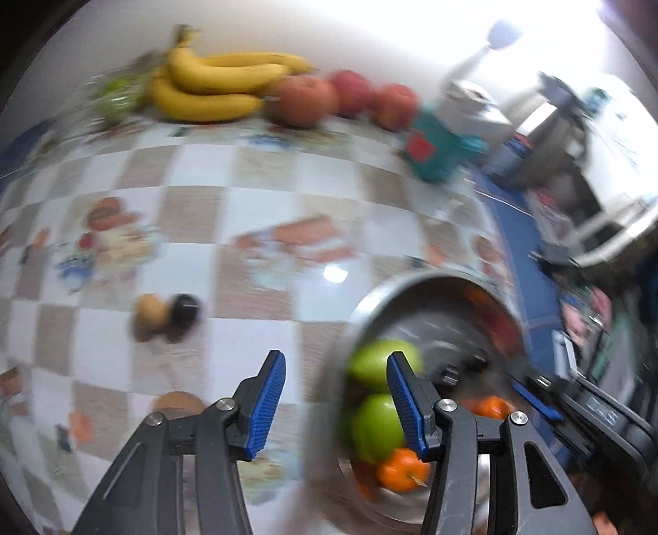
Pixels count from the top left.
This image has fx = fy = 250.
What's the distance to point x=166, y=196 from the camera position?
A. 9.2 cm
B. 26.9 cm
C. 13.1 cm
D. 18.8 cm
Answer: D. 18.8 cm
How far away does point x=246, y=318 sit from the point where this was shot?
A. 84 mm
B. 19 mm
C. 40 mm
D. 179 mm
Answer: D. 179 mm
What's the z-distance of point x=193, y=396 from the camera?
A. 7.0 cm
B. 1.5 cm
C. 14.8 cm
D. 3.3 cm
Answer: C. 14.8 cm
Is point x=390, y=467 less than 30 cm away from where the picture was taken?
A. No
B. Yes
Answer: B. Yes
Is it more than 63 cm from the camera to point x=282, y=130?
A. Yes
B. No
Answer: B. No
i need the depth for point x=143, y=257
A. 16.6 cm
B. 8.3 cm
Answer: A. 16.6 cm
